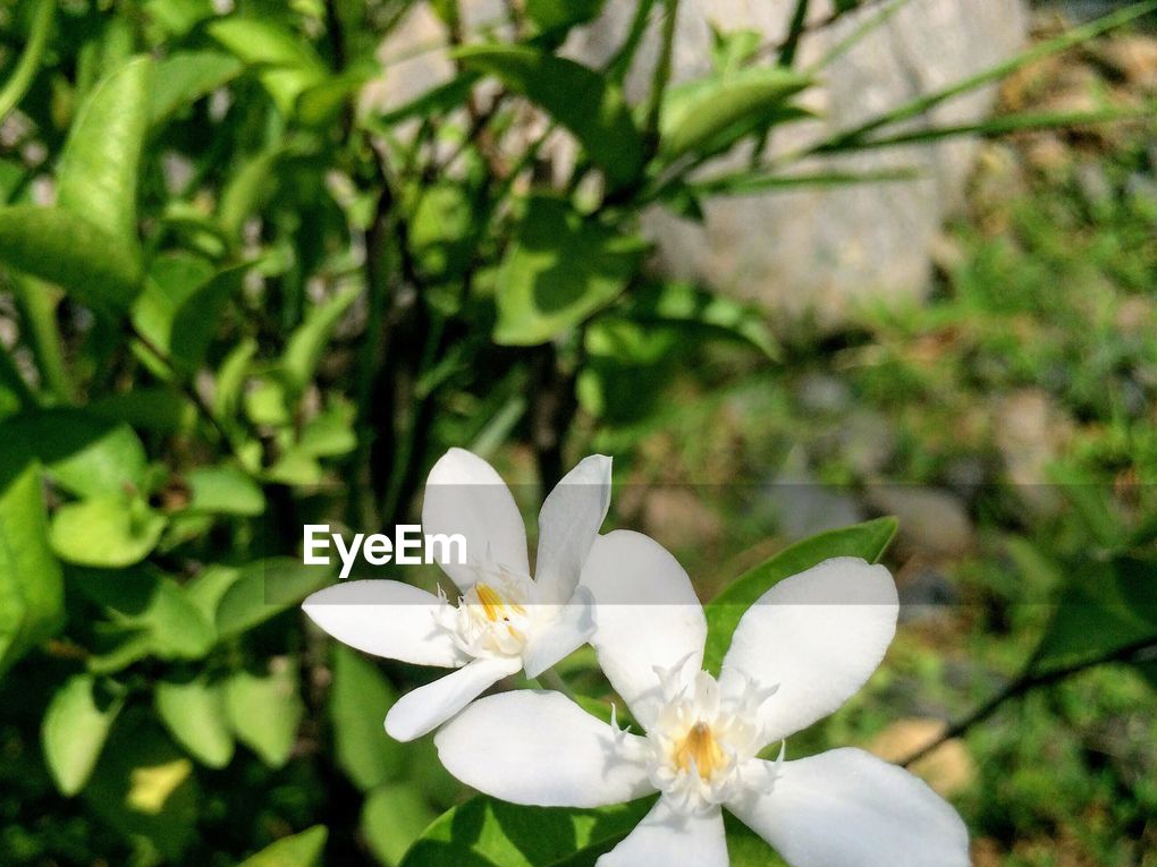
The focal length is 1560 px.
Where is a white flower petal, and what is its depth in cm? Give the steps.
Pixel: (856, 824)
Edge pixels: (744, 792), (970, 861)
Size in pixels = √((970 − 744)² + (861 − 792)²) = 236 px
Actual size ≈ 1.7 cm
Depth = focal length × actual size / size in pixels = 1560 × 1.7 / 236 = 11.2 cm
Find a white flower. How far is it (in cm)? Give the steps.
Pixel: (711, 762)
Edge pixels: (467, 783), (912, 775)
Size in pixels = √((912 − 467)² + (783 − 775)²) = 445 px
Actual size ≈ 3.2 cm
Depth = focal length × actual size / size in pixels = 1560 × 3.2 / 445 = 11.2 cm
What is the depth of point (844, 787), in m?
0.111
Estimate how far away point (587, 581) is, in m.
0.114
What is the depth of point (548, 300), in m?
0.156
